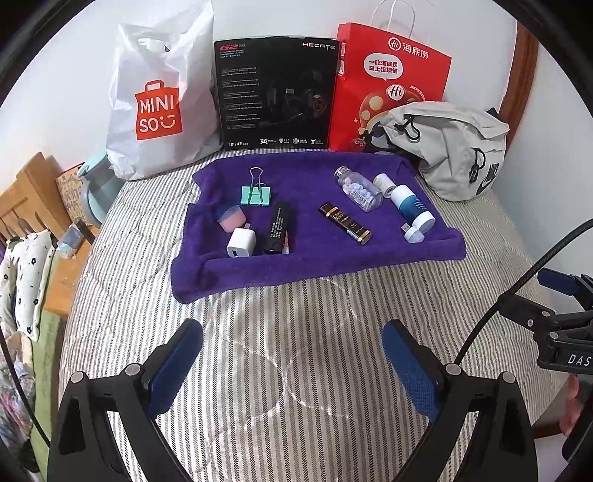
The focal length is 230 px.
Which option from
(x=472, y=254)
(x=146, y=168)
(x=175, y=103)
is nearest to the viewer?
(x=175, y=103)

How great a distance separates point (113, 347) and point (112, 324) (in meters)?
0.031

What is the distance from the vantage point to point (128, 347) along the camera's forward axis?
0.198 metres

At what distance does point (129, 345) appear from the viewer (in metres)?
0.200

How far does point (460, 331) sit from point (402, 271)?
0.372 feet

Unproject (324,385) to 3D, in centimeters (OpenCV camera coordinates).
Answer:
(3.0, 12.2, 19.2)

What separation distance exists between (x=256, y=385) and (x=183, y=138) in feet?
1.269

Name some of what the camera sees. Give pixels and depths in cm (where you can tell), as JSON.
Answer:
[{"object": "pink-and-blue eraser", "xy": [231, 218], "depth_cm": 27.4}, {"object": "white bag", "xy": [159, 107], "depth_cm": 25.5}, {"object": "small white roll", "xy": [383, 184], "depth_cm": 32.7}, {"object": "mint clip", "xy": [255, 194], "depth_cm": 31.3}, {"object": "clear pill bottle", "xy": [357, 188]}, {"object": "striped bed", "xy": [288, 370], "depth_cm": 20.0}]

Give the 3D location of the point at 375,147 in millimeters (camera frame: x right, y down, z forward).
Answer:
(169, -225, 404)

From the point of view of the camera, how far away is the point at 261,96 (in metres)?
0.329

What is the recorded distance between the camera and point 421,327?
0.225 m

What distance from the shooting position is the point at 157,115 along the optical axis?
0.864ft

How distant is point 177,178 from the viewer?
373 mm

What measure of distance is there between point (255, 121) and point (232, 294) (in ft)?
1.054

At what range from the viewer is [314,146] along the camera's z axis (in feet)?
1.393

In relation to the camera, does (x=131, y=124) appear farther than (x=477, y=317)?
Yes

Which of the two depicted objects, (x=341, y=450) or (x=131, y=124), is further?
(x=131, y=124)

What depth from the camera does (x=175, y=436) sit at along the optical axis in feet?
0.490
